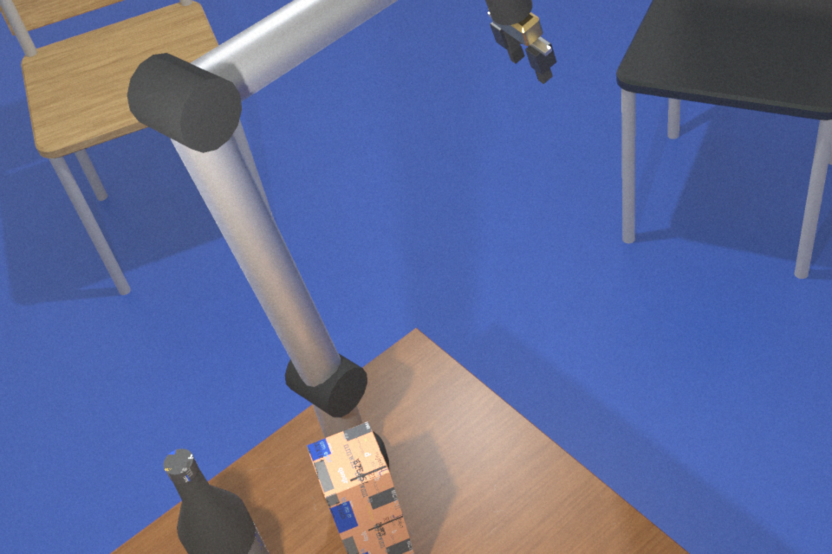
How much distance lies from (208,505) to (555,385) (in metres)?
1.190

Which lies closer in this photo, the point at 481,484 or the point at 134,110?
the point at 134,110

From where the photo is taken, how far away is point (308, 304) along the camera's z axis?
1097 millimetres

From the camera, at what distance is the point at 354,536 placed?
1134 mm

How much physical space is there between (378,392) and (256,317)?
40.32 inches

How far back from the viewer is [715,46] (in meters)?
2.092

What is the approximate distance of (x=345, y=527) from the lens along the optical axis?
1.117 metres

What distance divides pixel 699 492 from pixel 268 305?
1.160m

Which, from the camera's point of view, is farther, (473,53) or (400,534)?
(473,53)

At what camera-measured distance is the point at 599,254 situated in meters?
2.381

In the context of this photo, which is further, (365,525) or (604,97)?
(604,97)

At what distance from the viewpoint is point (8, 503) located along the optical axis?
2.151m

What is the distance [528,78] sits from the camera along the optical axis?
2.868m

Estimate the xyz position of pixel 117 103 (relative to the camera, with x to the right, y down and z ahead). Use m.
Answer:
(-0.645, -0.375, 2.264)

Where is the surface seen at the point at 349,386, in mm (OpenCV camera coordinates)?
(-76, 125, 1196)

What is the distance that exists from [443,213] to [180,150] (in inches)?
65.80

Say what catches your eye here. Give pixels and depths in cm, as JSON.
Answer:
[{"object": "bottle", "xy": [210, 512], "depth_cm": 107.2}]

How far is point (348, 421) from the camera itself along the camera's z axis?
1.245 metres
